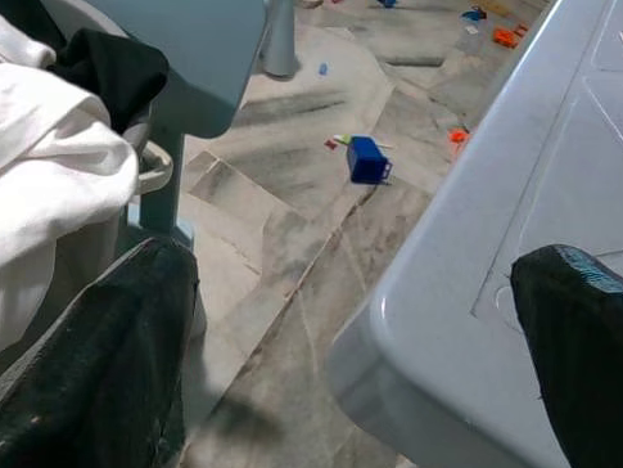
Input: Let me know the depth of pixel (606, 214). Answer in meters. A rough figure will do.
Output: Roughly 0.21 m.
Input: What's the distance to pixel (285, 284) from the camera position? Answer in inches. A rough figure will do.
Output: Looks like 40 in.
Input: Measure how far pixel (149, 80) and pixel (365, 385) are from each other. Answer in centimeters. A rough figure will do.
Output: 30 cm or so.
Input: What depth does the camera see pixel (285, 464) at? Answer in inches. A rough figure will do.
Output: That's 33 in.
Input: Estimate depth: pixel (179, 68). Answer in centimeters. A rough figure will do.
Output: Looks like 50 cm.
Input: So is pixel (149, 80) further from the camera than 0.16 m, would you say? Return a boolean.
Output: true
